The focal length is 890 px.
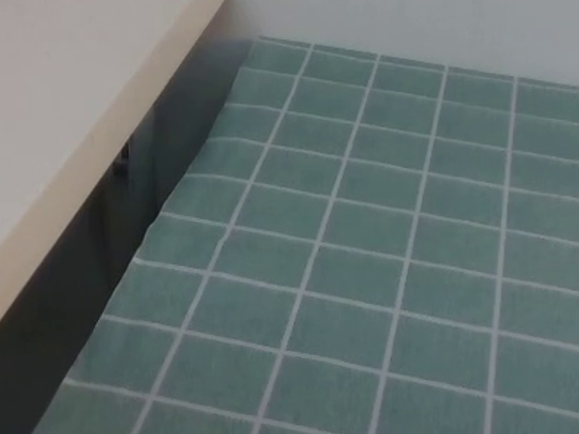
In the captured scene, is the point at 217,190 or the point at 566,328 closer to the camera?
the point at 566,328

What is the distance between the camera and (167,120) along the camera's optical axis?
708 millimetres

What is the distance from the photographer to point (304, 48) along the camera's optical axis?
2.068ft

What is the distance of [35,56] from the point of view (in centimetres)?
48.0

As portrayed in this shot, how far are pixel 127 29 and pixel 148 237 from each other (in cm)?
12.7

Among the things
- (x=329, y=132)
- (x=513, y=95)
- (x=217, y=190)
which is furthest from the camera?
(x=513, y=95)

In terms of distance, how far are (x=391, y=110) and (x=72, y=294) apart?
277 millimetres

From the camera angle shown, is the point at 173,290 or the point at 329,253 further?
the point at 329,253

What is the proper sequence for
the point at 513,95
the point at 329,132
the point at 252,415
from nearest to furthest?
1. the point at 252,415
2. the point at 329,132
3. the point at 513,95

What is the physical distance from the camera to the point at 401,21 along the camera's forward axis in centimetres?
61.6

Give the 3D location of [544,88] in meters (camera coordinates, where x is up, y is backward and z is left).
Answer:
(0.088, -0.605, -0.174)

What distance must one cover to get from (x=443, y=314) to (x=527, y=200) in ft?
0.37

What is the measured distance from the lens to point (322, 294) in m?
0.44

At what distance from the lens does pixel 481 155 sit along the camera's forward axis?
53.9cm

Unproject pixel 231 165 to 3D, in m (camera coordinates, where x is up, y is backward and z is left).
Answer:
(0.030, -0.517, 0.033)

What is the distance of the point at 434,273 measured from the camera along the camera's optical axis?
0.45 metres

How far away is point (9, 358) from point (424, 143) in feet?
1.07

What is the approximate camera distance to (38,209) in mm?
389

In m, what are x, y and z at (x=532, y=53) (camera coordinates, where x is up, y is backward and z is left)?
(0.112, -0.607, -0.167)

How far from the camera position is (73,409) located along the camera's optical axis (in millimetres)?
374

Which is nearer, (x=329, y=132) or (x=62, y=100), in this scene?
(x=62, y=100)

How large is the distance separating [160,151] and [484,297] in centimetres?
34.5

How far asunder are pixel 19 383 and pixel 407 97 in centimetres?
32.8
